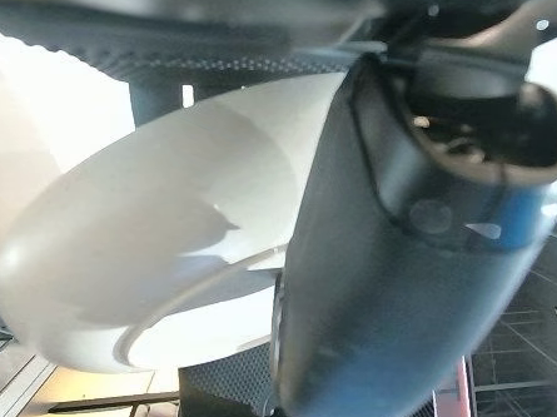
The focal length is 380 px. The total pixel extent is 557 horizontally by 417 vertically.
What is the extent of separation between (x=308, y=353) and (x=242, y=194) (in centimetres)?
3.8

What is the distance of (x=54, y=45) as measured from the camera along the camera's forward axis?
0.059 m

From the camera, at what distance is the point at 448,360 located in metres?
0.070

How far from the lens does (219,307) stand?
0.125 meters

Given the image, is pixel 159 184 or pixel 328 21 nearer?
pixel 328 21

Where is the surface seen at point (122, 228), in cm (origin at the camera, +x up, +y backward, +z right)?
(-0.5, -9.9, -4.1)

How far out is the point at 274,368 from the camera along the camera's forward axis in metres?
0.101

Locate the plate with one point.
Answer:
[162,273]

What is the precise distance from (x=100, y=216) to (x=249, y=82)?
0.053m

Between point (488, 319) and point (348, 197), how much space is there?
32mm

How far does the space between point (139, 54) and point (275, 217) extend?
0.048 meters

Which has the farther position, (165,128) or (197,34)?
(165,128)

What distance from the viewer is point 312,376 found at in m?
0.083

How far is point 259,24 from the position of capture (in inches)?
2.05

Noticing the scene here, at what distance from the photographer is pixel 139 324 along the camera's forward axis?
0.402ft

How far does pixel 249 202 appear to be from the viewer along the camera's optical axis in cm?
9.2

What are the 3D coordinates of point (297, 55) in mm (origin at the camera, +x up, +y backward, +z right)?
(25, -62, 3)

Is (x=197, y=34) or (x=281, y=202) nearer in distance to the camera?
(x=197, y=34)
